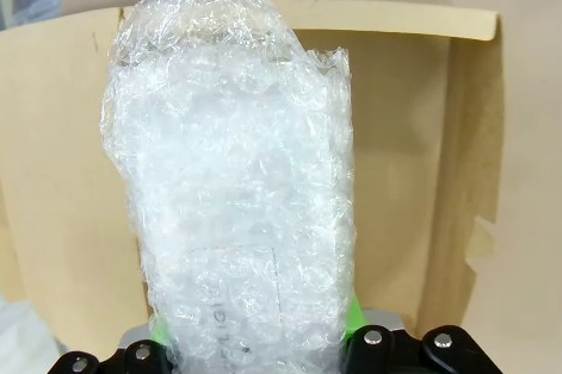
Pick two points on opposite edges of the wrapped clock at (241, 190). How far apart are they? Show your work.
Actual size ≈ 5.1 cm
Endpoints: (128, 197), (352, 185)
Apparent size = sqrt((352 - 128)^2 + (197 - 185)^2) = 224 px
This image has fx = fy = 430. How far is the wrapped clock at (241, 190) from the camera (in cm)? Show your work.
Distance = focal length * actual size / apparent size = 430 * 5.1 / 224 = 9.8 cm
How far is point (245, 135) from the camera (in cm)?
8.8
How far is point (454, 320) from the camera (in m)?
0.22
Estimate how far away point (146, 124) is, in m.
0.09
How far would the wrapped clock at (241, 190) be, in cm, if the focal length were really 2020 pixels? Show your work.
Distance = focal length * actual size / apparent size = 2020 * 5.1 / 224 = 46.0 cm
